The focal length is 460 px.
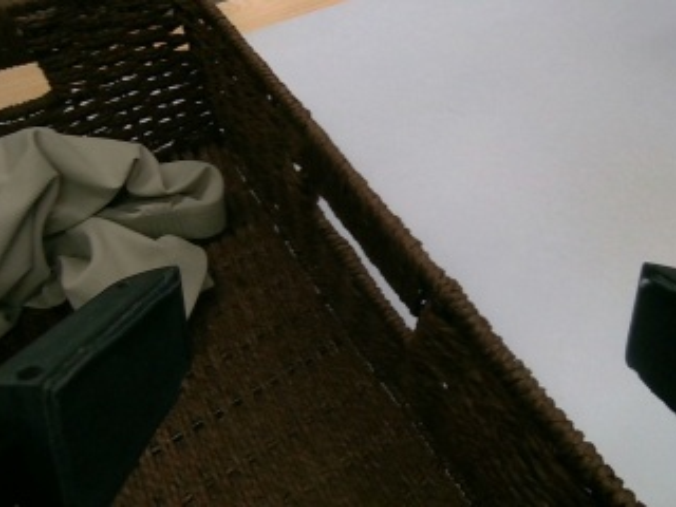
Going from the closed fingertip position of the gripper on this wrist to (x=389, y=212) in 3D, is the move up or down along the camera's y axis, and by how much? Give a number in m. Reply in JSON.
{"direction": "up", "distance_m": 0.022}

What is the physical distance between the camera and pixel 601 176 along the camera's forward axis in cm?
33.2

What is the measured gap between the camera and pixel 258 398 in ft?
0.770

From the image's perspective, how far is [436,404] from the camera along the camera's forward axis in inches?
7.32

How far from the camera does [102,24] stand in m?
0.248

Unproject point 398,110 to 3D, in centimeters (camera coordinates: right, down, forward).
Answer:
(4.9, -11.5, 36.9)

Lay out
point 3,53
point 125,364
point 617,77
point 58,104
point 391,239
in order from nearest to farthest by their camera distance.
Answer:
point 125,364
point 391,239
point 3,53
point 58,104
point 617,77

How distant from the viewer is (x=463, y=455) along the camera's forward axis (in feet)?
0.606

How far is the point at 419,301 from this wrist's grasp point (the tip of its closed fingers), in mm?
44

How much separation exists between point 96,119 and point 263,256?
130 mm

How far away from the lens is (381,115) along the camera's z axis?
0.366 metres

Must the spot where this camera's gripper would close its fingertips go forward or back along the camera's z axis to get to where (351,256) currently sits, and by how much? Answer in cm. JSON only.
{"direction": "forward", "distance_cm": 9.3}

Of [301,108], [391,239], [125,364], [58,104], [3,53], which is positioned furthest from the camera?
[58,104]

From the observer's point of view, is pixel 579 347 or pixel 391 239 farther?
pixel 579 347

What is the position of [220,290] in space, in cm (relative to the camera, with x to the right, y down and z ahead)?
(-6.7, 2.1, 26.8)

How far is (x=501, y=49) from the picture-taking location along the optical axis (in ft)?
1.370

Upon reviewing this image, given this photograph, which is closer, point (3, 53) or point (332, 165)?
point (332, 165)

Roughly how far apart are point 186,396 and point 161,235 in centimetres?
9.1

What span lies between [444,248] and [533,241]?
0.200 ft

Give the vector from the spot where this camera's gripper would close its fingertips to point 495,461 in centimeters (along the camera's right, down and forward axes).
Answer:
(4.1, 6.6, 4.6)

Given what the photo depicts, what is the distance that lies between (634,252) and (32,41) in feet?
1.218

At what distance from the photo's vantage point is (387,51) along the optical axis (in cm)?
41.3

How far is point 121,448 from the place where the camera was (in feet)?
0.229

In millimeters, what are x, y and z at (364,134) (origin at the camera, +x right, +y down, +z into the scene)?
(21, -92, 353)

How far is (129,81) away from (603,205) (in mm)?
322

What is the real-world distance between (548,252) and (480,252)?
1.78 inches
